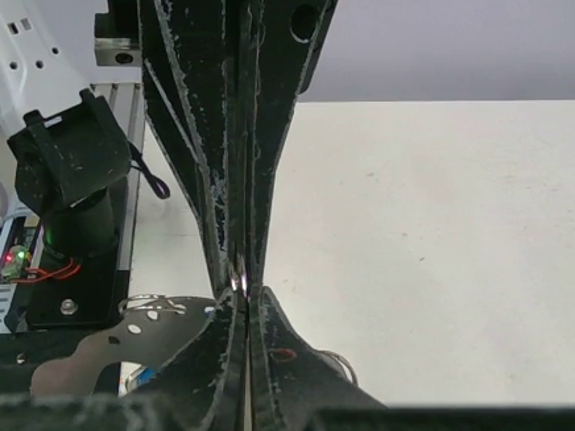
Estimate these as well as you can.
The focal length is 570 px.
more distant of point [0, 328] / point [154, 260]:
point [154, 260]
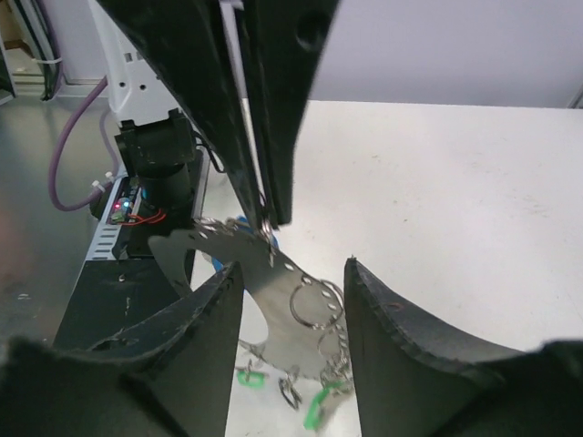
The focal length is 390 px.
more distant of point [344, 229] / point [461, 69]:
point [461, 69]
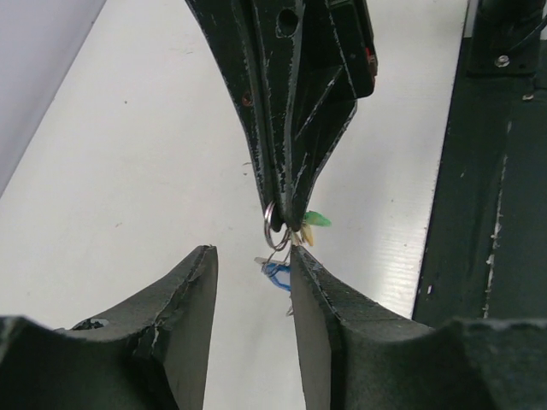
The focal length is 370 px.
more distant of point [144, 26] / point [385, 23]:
point [144, 26]
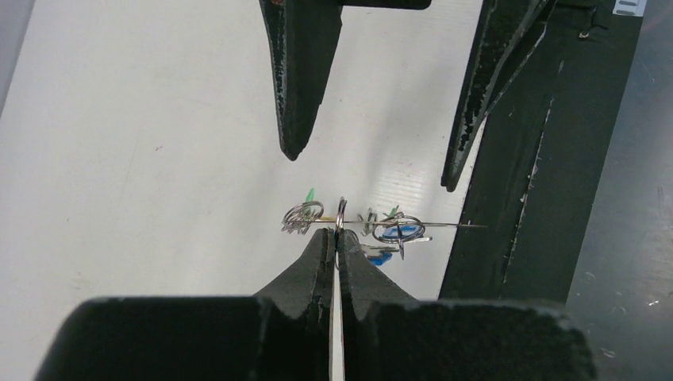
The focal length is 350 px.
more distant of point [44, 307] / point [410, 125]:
point [44, 307]
